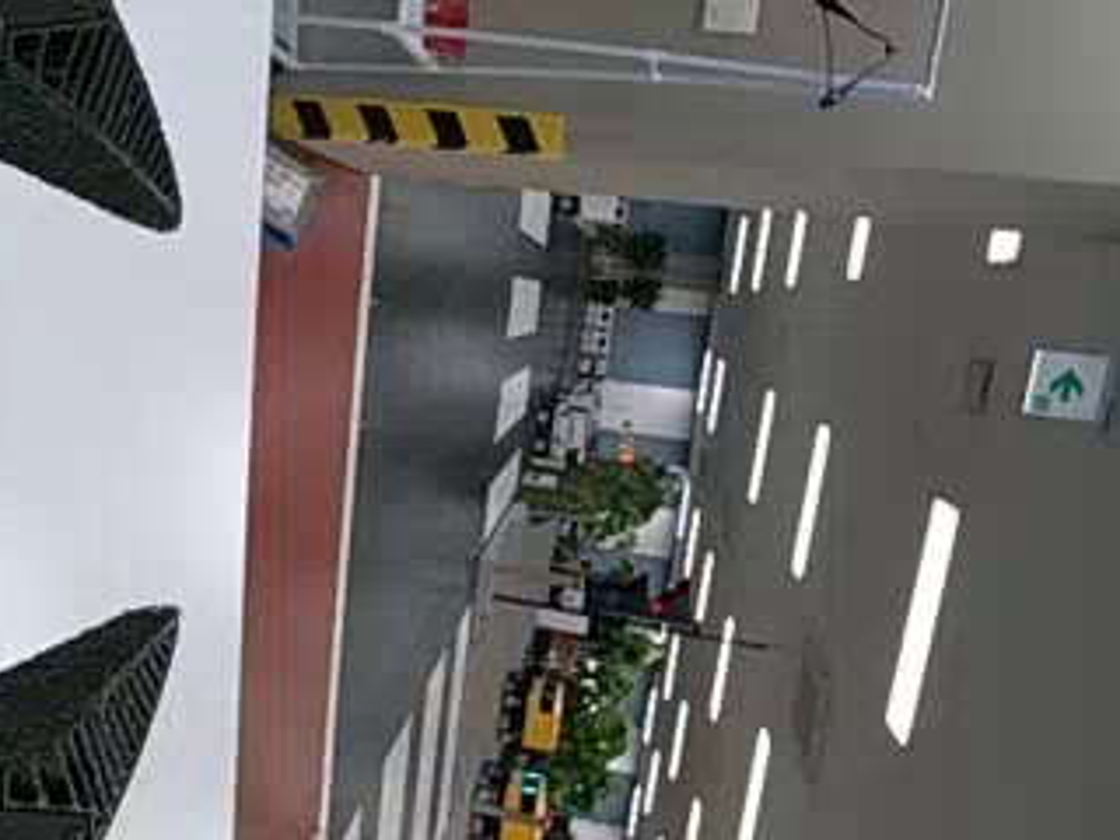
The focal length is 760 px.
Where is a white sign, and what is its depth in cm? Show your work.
Position in the image: (1065, 386)
Opposite edges: (1062, 419), (1069, 353)
Size in the image = √((1069 − 1062)² + (419 − 353)²) = 66 px
Actual size ≈ 22.6 cm
Depth = focal length × actual size / size in the image = 760 × 22.6 / 66 = 260.2 cm
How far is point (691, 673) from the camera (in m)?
9.871
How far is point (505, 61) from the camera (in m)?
1.868
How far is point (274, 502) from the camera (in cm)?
260.5
